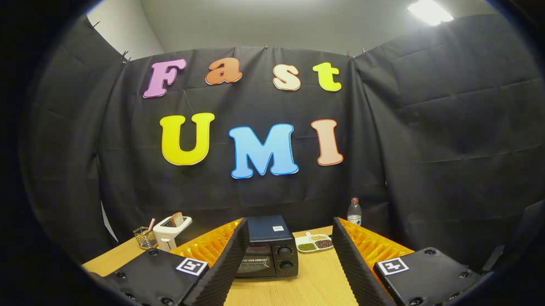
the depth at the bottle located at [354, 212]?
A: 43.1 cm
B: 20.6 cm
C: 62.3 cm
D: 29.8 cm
C
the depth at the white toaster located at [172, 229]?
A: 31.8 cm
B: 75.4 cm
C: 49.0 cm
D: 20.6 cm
C
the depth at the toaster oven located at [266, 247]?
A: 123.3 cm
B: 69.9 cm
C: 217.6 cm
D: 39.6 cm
D
